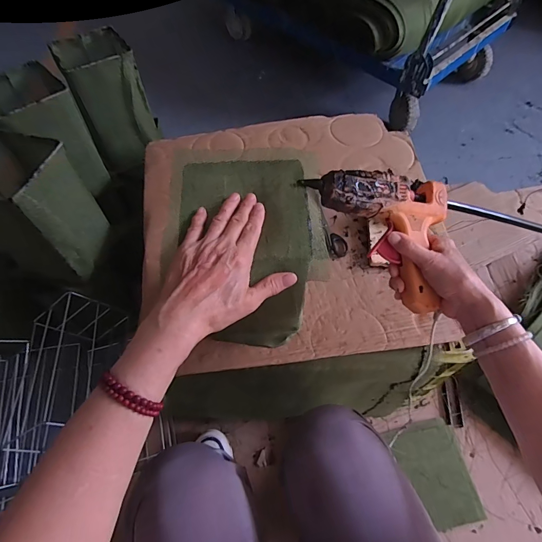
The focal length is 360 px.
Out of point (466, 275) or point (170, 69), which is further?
point (170, 69)

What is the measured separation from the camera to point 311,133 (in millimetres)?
833

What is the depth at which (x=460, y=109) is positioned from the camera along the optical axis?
4.502ft

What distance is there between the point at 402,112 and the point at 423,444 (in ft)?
3.491

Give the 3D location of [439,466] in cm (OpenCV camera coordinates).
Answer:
(35.6, 41.4, 76.6)

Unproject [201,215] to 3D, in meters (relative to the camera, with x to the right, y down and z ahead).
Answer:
(-0.075, -0.061, 0.395)

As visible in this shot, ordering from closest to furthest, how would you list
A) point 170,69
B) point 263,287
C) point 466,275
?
point 263,287, point 466,275, point 170,69

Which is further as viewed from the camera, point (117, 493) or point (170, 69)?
point (170, 69)

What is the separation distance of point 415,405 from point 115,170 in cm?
92.9

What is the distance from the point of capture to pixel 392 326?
1.927ft

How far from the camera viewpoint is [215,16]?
1.693m

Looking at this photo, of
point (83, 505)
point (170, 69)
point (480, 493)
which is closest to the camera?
point (83, 505)

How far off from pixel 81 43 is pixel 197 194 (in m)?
0.670

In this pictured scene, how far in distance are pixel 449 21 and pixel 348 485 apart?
4.790 ft

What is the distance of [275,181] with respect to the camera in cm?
42.2

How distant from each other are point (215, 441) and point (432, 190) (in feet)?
2.100

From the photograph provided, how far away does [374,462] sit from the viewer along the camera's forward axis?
14.48 inches

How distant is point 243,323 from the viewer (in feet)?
1.884

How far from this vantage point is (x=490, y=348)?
1.258 ft

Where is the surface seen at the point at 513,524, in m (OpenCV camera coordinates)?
(0.484, 0.507, 0.723)

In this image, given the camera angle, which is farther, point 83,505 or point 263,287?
point 263,287

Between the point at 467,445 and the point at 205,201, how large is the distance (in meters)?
0.797

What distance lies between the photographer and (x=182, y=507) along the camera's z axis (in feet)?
1.132
